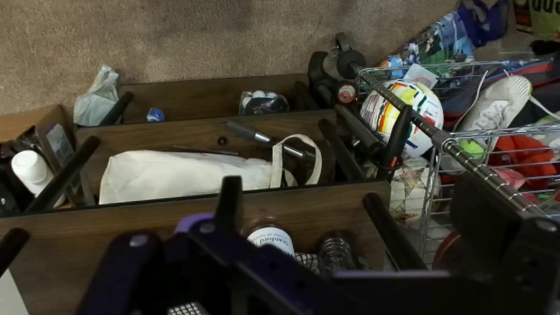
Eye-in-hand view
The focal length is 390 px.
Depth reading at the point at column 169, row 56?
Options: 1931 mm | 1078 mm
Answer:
1078 mm
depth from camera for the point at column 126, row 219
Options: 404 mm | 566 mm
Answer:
566 mm
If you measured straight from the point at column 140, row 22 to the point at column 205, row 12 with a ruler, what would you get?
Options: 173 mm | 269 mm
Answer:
173 mm
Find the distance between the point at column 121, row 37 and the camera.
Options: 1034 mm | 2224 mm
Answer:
1034 mm
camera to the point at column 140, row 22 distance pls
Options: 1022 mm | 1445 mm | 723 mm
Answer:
1022 mm
